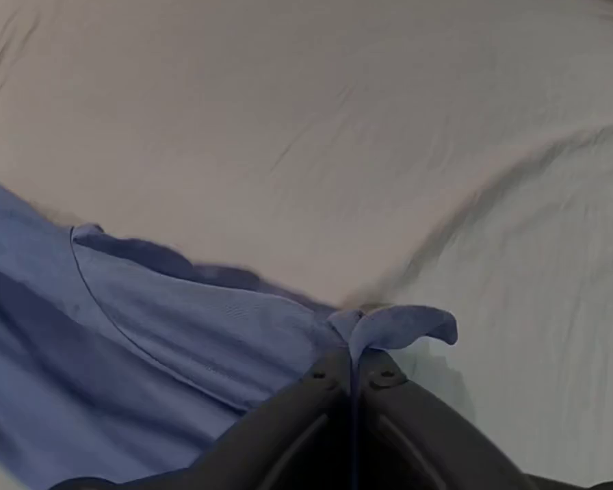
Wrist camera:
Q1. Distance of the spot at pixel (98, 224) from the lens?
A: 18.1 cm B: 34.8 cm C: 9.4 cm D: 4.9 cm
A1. B

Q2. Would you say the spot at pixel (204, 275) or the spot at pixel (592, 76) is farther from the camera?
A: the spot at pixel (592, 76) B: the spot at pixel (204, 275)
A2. A

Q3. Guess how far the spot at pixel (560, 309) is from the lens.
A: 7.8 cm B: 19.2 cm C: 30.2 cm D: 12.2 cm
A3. C

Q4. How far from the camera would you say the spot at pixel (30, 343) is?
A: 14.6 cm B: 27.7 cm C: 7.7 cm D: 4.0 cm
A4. B

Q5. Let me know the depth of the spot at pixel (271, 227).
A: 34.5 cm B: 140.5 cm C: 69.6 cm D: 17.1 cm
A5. A

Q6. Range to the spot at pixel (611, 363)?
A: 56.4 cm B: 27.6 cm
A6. B

